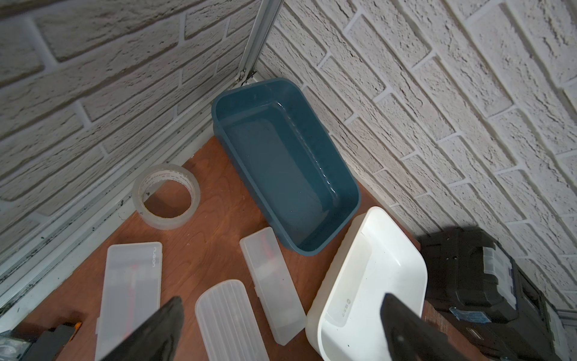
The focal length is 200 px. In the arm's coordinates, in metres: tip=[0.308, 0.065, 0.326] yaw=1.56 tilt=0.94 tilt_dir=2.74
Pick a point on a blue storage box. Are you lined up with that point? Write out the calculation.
Blue storage box: pixel (319, 241)
Going straight down, the gripper lands at: (199, 279)
Error right in the picture ≈ 0.219 m
Error up in the picture ≈ 0.067 m
Picture right, in the arm's axes = (cos(yaw), sin(yaw)) = (cos(1.56), sin(1.56)) = (0.011, 1.000)
Picture up, in the arm's axes = (-sin(yaw), cos(yaw)) = (-1.000, 0.011)
Move = error right * picture right + error up * picture up = 0.219 * (0.011, 1.000) + 0.067 * (-1.000, 0.011) = (-0.065, 0.220) m
Goal = tip + move = (0.308, 0.065) + (-0.065, 0.220) = (0.243, 0.285) m
Distance to move = sqrt((-0.065)^2 + 0.220^2) = 0.229 m
Lined up (within 0.02 m)? 0.229 >= 0.02, so no
